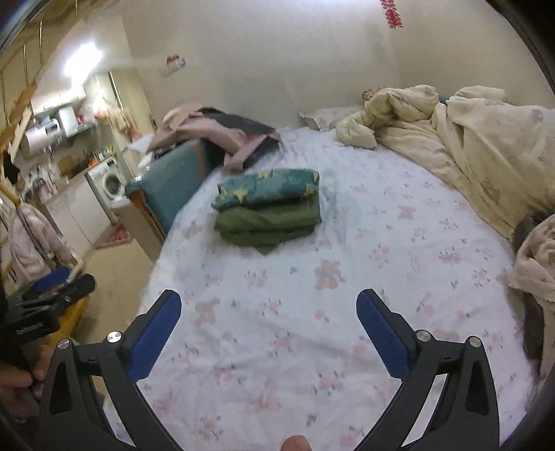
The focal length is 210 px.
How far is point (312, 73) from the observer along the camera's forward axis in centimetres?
130.1

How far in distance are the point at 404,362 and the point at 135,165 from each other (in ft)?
11.495

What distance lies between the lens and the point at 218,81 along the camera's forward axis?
1.341 m

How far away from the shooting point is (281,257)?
0.475 m

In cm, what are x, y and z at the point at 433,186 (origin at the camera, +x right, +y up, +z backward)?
(51.8, 14.2, -52.3)

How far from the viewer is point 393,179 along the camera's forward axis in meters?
0.608

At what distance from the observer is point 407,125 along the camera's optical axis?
73.5 cm

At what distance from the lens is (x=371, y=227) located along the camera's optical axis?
46.9 cm

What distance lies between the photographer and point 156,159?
89.4 centimetres

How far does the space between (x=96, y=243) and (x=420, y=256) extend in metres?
2.904

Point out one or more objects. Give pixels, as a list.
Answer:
- patterned cloth [537, 256]

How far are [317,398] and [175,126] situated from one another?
4.829 feet

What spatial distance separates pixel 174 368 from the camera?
0.971 feet

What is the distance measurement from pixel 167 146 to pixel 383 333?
3.875ft

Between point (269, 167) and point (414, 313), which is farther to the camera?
point (269, 167)

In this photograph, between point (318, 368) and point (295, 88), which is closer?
point (318, 368)

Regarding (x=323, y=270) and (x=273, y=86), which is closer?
(x=323, y=270)

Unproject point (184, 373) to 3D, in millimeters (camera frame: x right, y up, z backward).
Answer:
(-147, -246, -287)
